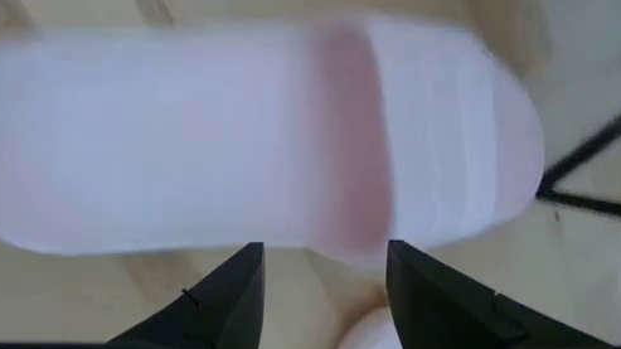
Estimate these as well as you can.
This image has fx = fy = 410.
Input: How far are the spot at (547, 243) and the pink slide at (246, 136) from each other in mm? A rough figure will do. Answer in a sentence.
Output: A string stretched from the spot at (547, 243) to the pink slide at (246, 136) would measure 212 mm.
Input: How far are the spot at (117, 106) and the spot at (226, 111) from each other in mm? A rough figure will do. Answer in a sentence.
Output: A string stretched from the spot at (117, 106) to the spot at (226, 111) would measure 45 mm.
Input: How far are the spot at (32, 287) and the spot at (381, 4) from each other in mm? A rough figure will do. Answer in a sentence.
Output: A string stretched from the spot at (32, 287) to the spot at (381, 4) would measure 208 mm.
Input: How far are the spot at (335, 160) and the spot at (315, 265) from each other in mm? A rough figure will do. Answer in a sentence.
Output: A string stretched from the spot at (335, 160) to the spot at (315, 265) would measure 57 mm.
Input: Which of these is closer to the viewer: the spot at (547, 243) or the pink slide at (246, 136)? Answer in a sentence.
Output: Depth-wise, of the spot at (547, 243) and the pink slide at (246, 136), the nearer is the pink slide at (246, 136).
Input: Tell me how far into the scene the spot at (117, 106) sits, measured from the camera. (in mm) A rough figure will do. Answer in a sentence.
Output: The distance between the lens and the spot at (117, 106) is 161 mm.
Input: Determine whether the spot at (32, 287) is positioned farther from the camera than the spot at (315, 265).
Output: No.
